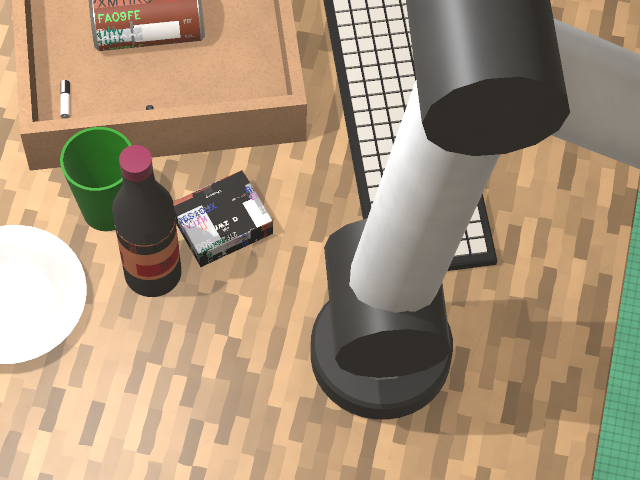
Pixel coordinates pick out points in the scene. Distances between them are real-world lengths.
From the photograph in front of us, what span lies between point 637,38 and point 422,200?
64.1 centimetres

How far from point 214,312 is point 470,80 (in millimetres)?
638

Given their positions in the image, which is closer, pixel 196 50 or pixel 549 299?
pixel 549 299

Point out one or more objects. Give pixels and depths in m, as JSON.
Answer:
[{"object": "can", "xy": [145, 23], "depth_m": 1.923}, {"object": "battery", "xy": [64, 99], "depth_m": 1.928}]

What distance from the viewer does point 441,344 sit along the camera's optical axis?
1.648 metres

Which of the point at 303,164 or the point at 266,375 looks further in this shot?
the point at 303,164

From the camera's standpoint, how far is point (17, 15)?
190.5cm

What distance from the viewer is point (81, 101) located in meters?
1.940

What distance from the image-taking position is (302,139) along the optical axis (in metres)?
1.919

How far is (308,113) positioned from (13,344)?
412 mm

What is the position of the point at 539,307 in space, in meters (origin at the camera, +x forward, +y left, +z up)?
(1.833, -0.228, -0.070)

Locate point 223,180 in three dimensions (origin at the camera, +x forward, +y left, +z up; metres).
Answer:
(1.865, 0.102, 0.063)

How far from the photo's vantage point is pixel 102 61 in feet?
6.446

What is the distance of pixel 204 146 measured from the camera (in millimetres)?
1905

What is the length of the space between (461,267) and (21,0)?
556mm

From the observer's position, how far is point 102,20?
6.292 ft

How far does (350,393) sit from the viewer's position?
174.7cm
